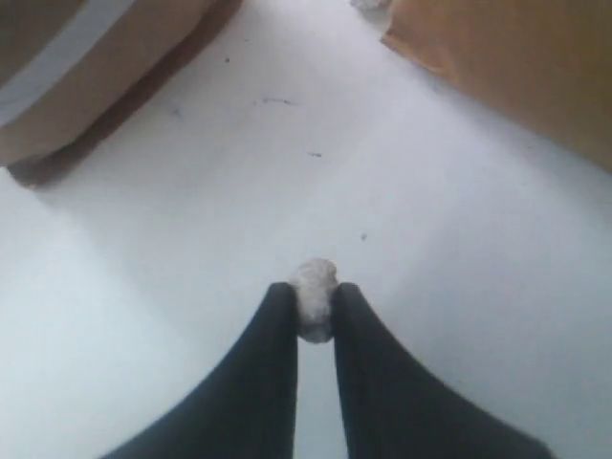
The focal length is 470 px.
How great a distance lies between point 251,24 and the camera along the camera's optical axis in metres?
0.191

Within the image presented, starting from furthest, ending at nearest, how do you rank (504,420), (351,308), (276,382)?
(504,420) → (351,308) → (276,382)

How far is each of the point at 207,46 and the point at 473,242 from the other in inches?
5.11

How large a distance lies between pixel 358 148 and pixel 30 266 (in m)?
0.141

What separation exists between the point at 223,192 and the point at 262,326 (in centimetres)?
9.9

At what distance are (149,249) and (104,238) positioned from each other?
1.9cm

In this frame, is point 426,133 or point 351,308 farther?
point 426,133

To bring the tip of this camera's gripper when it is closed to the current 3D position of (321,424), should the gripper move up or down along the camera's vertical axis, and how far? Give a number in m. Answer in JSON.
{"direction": "down", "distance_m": 0.046}

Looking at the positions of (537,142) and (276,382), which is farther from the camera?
(537,142)

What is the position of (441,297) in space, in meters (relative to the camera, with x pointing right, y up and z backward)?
(0.049, -0.032, -0.170)

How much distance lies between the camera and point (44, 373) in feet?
0.617

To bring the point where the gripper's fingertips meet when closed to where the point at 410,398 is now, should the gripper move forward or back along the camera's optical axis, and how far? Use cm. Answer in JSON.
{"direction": "back", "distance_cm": 4.5}

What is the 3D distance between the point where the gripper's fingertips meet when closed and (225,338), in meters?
0.069

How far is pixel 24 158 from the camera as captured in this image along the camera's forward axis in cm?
18.7

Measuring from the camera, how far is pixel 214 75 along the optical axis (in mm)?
192

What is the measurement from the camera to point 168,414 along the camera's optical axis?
6.5 cm

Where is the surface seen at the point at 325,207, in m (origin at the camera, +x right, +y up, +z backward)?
(0.008, 0.000, -0.180)

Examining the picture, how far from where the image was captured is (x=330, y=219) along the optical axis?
0.179 meters

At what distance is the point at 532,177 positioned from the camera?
170 millimetres

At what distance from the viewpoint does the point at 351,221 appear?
0.178m

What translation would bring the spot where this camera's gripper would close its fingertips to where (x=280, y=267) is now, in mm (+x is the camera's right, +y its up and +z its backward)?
(-9, 9, -59)

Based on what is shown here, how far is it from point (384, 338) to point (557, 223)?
10.4cm

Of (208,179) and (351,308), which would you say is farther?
(208,179)

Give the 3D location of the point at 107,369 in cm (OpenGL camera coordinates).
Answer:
(-7.6, -6.3, -18.5)

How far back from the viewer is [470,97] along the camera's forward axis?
6.82 inches

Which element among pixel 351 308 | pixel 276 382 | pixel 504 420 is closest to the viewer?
pixel 276 382

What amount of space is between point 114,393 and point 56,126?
0.343 feet
